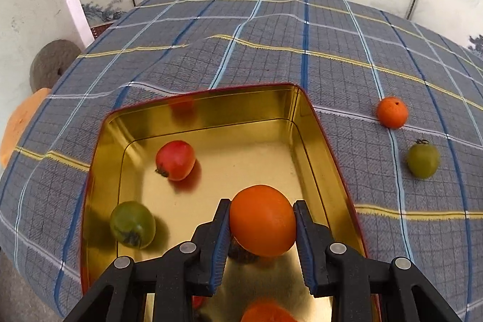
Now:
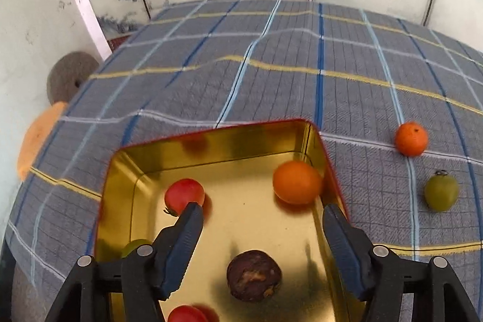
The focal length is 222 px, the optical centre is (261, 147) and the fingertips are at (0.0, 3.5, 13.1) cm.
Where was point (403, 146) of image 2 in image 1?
[384, 117]
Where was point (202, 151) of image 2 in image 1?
[193, 117]
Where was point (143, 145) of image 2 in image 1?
[136, 108]
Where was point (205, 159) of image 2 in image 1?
[195, 125]
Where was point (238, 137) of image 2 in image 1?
[228, 102]
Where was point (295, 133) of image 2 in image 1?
[284, 99]
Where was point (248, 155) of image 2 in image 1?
[238, 121]
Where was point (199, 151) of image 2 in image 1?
[189, 116]
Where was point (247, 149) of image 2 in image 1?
[237, 115]
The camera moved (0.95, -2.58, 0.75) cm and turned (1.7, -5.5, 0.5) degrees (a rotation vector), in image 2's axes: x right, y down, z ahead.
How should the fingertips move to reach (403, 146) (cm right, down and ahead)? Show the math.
In image 1: (384, 117)
Lens distortion: too large to triangulate
Estimated depth ≈ 19.0 cm
Right of the camera ≈ 14.2 cm
Down from the camera ≈ -0.1 cm
Offset = (right, down, depth) - fingertips = (14.2, -0.1, 19.0) - (0.0, 3.5, 13.1) = (14.2, -3.6, 5.9) cm
Would closing now pinch that exact spot? no
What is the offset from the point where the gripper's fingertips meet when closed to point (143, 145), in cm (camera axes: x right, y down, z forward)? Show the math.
In image 1: (136, 108)
Lens distortion: too large to triangulate
Estimated depth ≈ 16.5 cm
Right of the camera ≈ -9.7 cm
Down from the camera ≈ -0.2 cm
Offset = (right, down, depth) - fingertips = (-9.7, -0.2, 16.5) - (0.0, 3.5, 13.1) = (-9.7, -3.7, 3.4) cm
Would closing now pinch that exact spot? no
